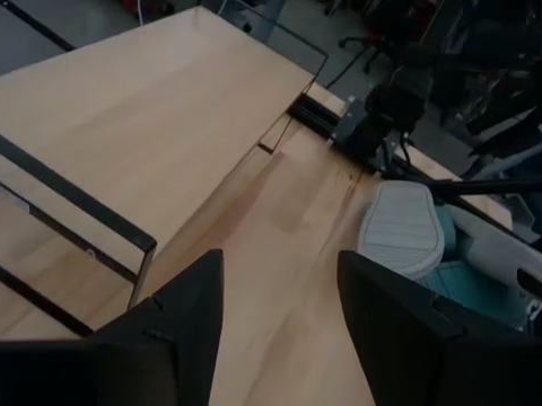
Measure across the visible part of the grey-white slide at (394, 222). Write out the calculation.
Actual size ~ 11.2 cm
Endpoints: (367, 210), (444, 244)
Size in pixels = sqrt((444 - 367)**2 + (244 - 210)**2) = 84 px
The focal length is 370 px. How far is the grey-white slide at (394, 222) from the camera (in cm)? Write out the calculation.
Distance from the camera = focal length * actual size / size in pixels = 370 * 11.2 / 84 = 49.3 cm
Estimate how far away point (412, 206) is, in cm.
52.6
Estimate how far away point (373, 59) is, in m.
3.623
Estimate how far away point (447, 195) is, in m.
0.665
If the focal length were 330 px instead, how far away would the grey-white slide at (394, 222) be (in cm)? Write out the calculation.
Distance from the camera = focal length * actual size / size in pixels = 330 * 11.2 / 84 = 44.0 cm
